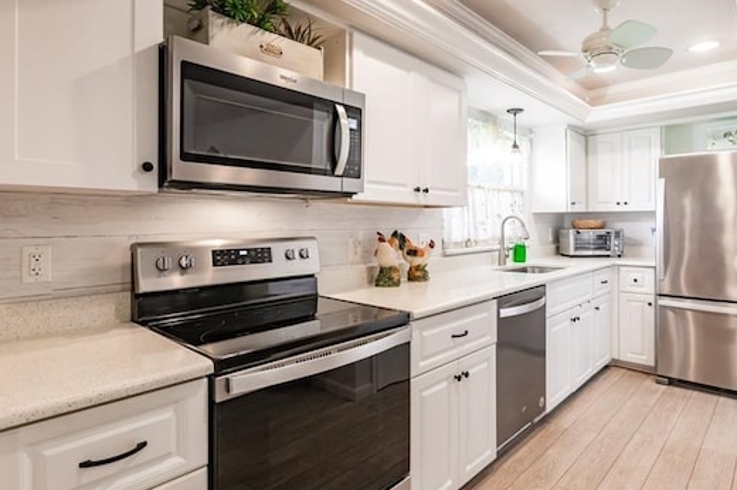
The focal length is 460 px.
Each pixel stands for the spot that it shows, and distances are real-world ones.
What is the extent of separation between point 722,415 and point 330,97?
3.07m

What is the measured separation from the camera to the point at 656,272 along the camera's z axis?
3.36 m

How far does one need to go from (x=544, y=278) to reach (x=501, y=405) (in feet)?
2.65

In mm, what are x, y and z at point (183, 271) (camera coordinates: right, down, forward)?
(-650, 91, 1679)

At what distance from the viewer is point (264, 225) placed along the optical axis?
79.0 inches

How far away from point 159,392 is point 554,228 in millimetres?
4116

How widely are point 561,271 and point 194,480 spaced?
2.47 m

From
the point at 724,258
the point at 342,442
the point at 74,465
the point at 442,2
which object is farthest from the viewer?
the point at 724,258

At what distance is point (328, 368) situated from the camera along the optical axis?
145 centimetres

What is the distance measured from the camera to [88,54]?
1306 mm

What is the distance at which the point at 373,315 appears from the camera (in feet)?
5.60

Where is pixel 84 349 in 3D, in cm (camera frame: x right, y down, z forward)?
(-78, 28, 133)

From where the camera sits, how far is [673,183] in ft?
10.5

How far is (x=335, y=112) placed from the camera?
1806 millimetres

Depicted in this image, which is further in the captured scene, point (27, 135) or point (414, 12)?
point (414, 12)

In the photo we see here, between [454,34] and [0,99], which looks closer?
[0,99]

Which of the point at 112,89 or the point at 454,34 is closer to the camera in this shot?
the point at 112,89

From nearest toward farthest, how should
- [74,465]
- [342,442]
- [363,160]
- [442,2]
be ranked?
[74,465] → [342,442] → [363,160] → [442,2]

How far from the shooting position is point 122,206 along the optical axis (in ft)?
5.38

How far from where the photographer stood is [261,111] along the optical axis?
161 cm

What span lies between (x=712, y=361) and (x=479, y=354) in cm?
218

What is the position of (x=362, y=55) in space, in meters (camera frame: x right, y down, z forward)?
(-0.02, -0.84, 2.01)

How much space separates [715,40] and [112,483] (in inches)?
147
